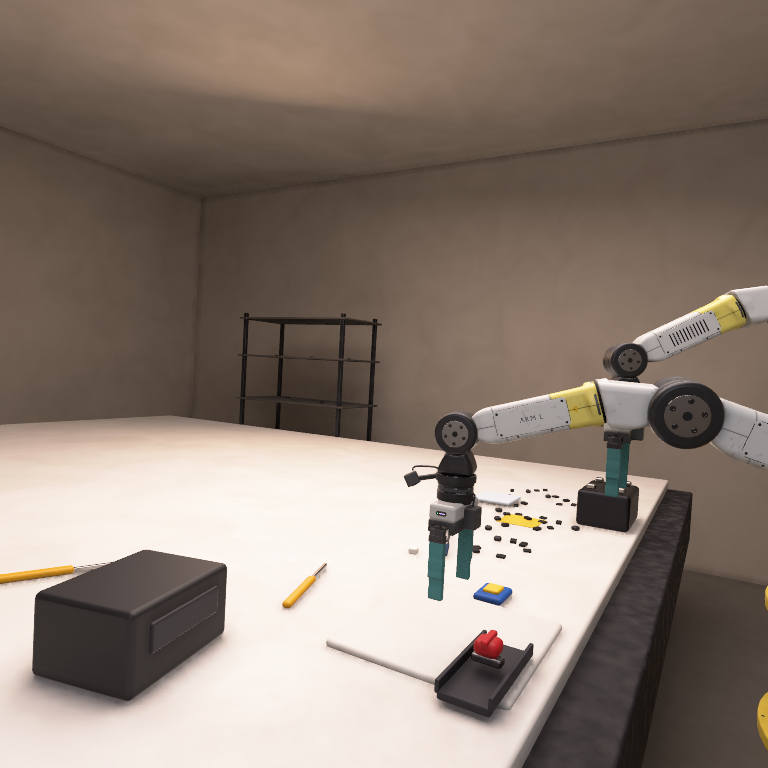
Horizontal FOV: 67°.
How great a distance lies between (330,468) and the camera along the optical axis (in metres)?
2.965

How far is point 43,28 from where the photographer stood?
3.145 m

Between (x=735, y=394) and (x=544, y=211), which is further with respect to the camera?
(x=544, y=211)

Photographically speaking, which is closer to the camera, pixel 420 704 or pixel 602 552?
pixel 420 704

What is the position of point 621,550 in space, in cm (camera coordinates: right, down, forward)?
(74.1, 52.0, 181.4)

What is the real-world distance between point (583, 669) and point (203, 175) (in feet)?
18.059

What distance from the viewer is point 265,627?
116.0 centimetres

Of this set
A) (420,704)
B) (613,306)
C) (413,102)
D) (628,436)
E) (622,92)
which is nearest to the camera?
(420,704)

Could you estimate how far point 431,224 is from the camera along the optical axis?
494.1 centimetres

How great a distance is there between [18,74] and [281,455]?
2.968 metres

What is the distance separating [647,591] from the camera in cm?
158.3

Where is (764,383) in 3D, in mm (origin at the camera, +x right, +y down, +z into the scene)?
(2452, -3, 3747)

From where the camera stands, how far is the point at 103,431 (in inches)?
152.96

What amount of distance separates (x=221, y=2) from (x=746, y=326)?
284.5cm

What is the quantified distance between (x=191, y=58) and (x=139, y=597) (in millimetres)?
3388

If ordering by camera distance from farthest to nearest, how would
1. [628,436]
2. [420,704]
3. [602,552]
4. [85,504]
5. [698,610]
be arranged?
1. [698,610]
2. [85,504]
3. [602,552]
4. [628,436]
5. [420,704]

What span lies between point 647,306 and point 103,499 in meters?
3.625

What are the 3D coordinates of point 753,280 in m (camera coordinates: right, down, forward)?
(2.401, -0.673, 3.778)

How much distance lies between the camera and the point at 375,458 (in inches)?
132.53

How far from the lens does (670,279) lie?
402.2 centimetres

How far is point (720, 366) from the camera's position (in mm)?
3870

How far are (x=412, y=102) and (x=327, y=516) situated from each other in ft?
9.561

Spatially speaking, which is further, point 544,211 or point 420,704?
point 544,211
